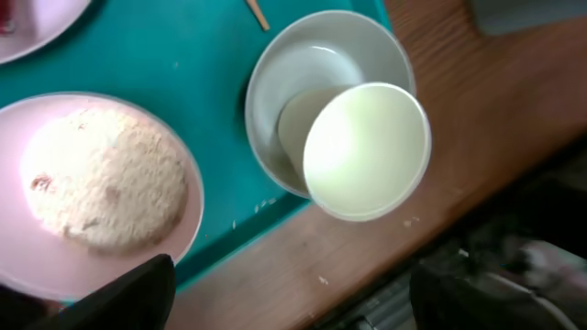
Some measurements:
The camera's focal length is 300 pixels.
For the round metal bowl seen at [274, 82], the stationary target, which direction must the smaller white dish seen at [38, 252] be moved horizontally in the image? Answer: right
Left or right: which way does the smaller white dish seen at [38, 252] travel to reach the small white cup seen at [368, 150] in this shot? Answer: right
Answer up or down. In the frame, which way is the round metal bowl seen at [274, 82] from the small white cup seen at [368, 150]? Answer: up
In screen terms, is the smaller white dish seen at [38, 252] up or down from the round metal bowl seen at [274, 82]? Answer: down
